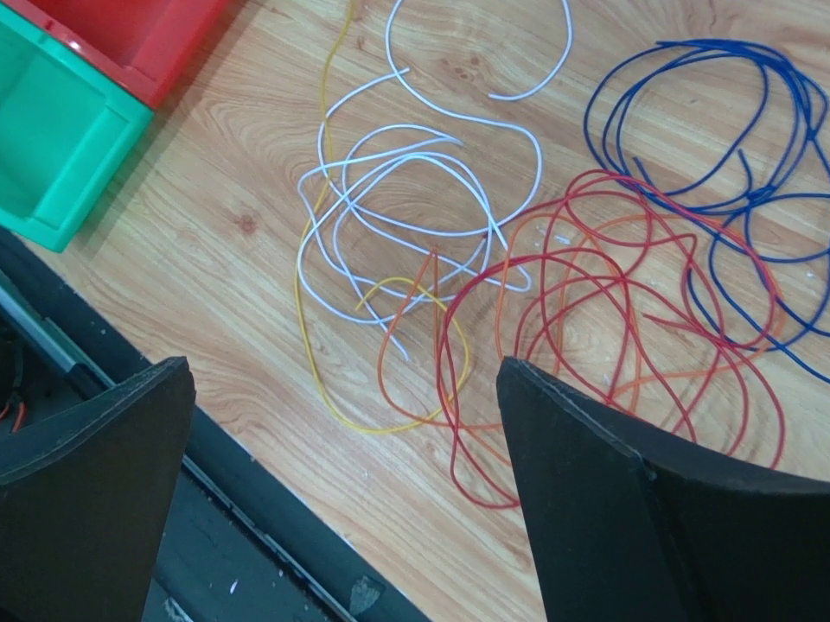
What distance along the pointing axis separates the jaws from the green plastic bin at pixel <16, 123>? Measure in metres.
About 0.328 m.
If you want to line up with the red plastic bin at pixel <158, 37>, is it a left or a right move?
Left!
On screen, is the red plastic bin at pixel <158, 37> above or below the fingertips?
Above.
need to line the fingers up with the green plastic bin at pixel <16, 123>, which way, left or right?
Left!
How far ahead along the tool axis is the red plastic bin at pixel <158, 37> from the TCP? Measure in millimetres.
About 293 mm.
